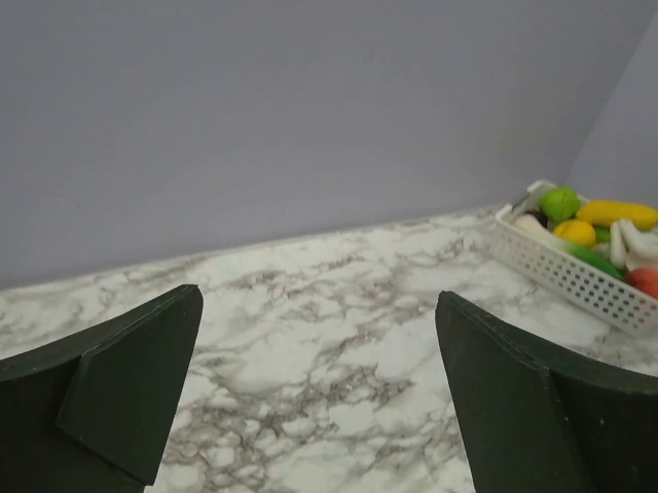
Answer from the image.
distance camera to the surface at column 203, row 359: 54 centimeters
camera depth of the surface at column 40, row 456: 7 centimeters
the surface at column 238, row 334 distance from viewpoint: 58 centimeters
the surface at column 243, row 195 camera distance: 66 centimeters
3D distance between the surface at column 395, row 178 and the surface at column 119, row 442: 70 centimeters
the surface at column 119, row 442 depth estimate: 9 centimeters
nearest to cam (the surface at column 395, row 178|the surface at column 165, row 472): the surface at column 165, row 472
